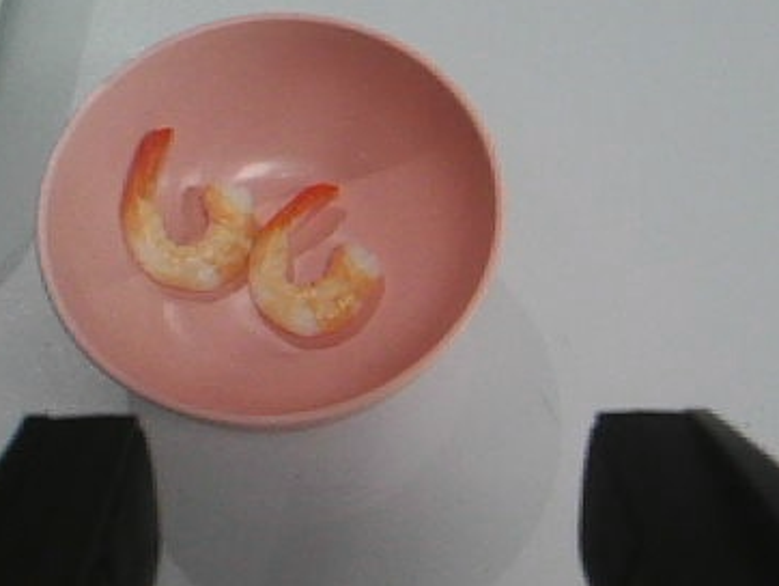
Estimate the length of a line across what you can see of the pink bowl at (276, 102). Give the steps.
Actual size ≈ 13.2 cm
Edge pixels: (39, 220), (500, 220)
Size in the image = 500 - 39 = 461 px
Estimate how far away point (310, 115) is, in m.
0.35
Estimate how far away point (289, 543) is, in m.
0.32
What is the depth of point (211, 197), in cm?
35.2
